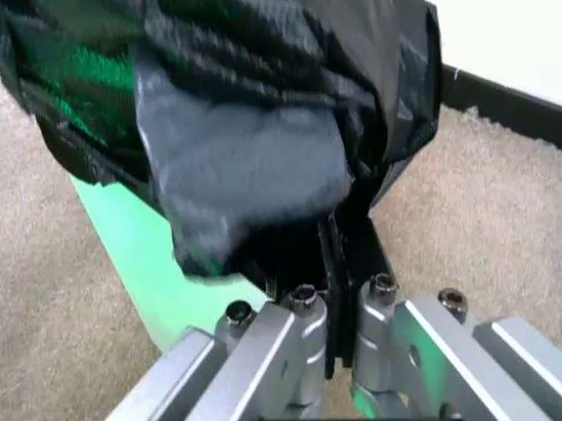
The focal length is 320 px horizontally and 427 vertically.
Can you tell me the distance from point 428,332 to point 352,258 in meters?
0.036

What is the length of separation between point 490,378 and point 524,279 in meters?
0.420

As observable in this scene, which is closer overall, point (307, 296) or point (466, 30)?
point (307, 296)

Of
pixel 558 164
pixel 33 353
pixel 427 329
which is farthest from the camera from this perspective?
pixel 558 164

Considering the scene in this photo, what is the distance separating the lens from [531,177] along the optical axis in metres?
0.474

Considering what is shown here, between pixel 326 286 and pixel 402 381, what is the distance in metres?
0.028

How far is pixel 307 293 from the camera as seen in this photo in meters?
0.091

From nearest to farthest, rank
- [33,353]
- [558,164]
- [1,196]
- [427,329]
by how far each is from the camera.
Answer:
[427,329] < [33,353] < [1,196] < [558,164]

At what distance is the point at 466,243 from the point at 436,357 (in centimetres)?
39.7

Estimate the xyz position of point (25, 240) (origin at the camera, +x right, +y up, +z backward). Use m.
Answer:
(-0.295, -0.026, -0.368)

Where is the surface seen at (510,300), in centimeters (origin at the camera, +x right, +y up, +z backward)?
(27.2, -8.0, -37.3)

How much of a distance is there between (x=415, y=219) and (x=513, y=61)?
254 mm

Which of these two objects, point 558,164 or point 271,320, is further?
point 558,164

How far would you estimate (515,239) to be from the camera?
1.366ft

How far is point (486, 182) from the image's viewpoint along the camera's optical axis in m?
0.463

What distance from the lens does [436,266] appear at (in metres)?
0.389

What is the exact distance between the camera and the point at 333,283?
0.323 feet

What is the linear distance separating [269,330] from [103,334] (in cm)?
31.4

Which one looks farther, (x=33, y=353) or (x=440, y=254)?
(x=440, y=254)

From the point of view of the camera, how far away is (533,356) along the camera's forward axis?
6.6 centimetres

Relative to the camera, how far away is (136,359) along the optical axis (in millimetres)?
315

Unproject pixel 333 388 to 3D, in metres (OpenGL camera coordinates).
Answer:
(0.053, -0.134, -0.320)

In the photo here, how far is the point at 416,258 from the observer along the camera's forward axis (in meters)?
0.393
